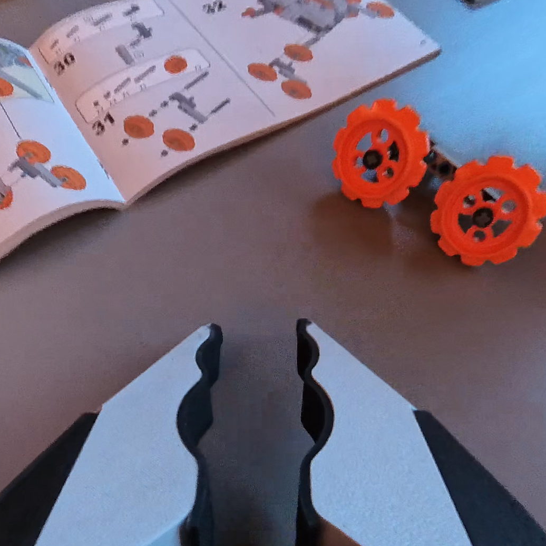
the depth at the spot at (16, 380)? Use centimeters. 15.8 cm
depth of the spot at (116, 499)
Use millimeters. 67 mm
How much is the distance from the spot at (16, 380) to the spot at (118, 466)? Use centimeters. 11.1 cm
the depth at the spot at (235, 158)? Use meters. 0.219 m
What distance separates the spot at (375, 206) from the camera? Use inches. 7.8 in
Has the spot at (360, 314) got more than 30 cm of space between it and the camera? No
